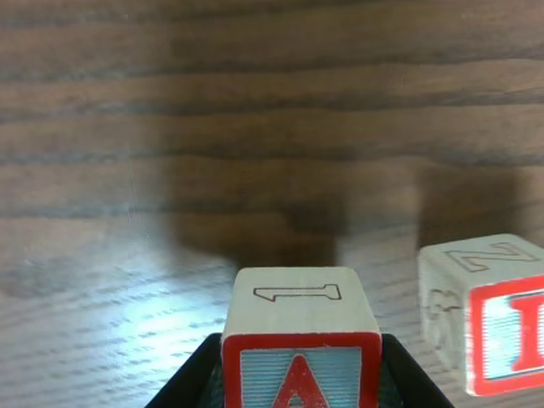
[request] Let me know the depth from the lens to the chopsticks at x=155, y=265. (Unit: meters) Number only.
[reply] not in this picture
